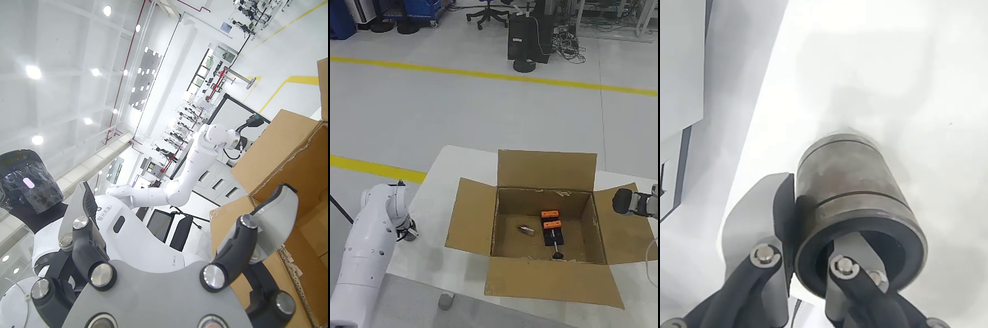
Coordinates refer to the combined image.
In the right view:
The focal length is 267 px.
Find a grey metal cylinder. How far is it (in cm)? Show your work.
Location: (852, 198)
Endpoints: (794, 217), (910, 208)
Apparent size = √((910 - 794)² + (217 - 208)²) = 116 px
True size ≈ 4.8 cm
Depth = focal length · true size / apparent size = 267 · 4.8 / 116 = 11.0 cm
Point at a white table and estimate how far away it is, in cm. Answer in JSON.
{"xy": [975, 48], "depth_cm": 12.7}
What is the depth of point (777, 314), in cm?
9.5
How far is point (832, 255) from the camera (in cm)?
10.0
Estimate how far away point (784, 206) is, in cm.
11.2
